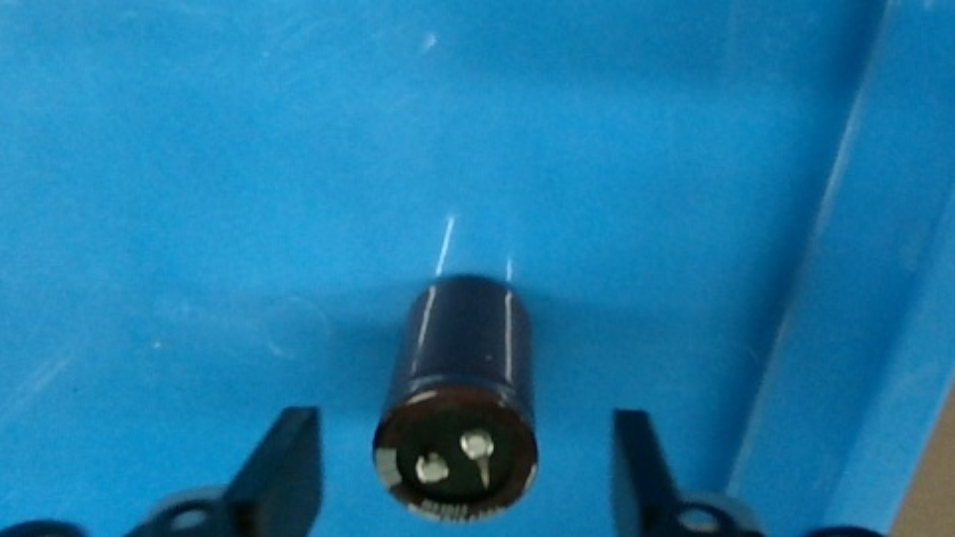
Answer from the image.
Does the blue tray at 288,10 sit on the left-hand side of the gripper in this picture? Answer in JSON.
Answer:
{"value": true}
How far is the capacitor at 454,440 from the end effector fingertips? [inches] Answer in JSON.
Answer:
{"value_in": 1.3}
